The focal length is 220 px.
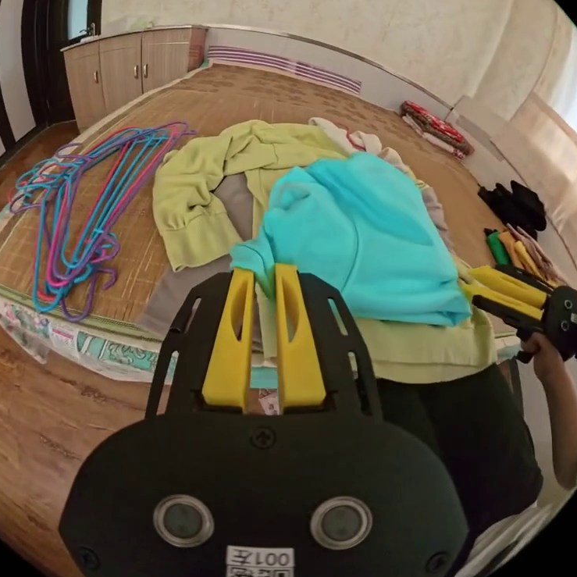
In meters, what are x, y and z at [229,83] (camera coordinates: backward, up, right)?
(-0.957, 1.282, -0.346)

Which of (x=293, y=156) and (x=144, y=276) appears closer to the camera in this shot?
(x=144, y=276)

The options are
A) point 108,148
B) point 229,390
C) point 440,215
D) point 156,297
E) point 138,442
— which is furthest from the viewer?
point 440,215

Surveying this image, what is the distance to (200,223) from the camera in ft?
1.147

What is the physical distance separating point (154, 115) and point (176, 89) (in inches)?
18.80

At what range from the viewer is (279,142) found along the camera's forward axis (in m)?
0.542

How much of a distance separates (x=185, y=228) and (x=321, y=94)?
1.711 m

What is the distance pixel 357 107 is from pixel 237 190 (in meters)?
1.615

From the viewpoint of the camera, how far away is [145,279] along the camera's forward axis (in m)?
0.304

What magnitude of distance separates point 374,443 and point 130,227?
458 mm

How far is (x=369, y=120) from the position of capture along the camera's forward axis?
1.168m

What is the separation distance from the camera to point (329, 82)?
144.4cm

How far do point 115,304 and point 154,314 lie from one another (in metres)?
0.072

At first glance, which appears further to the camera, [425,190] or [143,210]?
[425,190]

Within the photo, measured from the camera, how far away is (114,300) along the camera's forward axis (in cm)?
27.4

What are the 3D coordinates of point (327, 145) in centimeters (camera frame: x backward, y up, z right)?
(-57.6, 43.1, 12.8)

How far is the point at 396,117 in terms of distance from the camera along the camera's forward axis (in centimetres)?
158.2

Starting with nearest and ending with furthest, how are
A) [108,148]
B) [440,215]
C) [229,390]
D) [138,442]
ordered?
[138,442], [229,390], [108,148], [440,215]

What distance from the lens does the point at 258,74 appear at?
1.217 metres

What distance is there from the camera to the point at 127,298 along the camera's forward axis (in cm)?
28.2

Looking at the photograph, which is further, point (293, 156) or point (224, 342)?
point (293, 156)

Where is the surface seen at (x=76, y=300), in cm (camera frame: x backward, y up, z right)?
(-24.8, -3.0, -33.8)

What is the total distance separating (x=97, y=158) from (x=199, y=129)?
1.127ft
